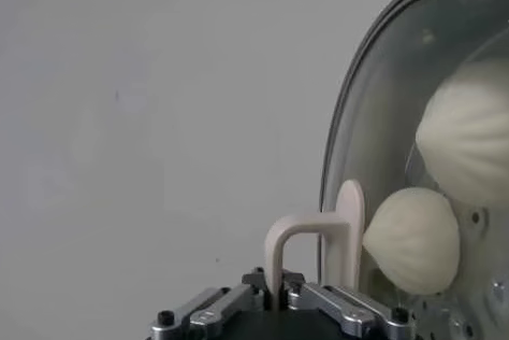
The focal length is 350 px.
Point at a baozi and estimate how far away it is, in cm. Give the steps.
Location: (497, 130)
Endpoints: (497, 59), (497, 206)
Apparent size = 206 - 59 = 147 px
True size ≈ 7.2 cm
Depth = focal length · true size / apparent size = 350 · 7.2 / 147 = 17.1 cm
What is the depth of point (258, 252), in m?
0.504
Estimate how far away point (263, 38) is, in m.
0.471
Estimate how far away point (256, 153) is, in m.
0.488
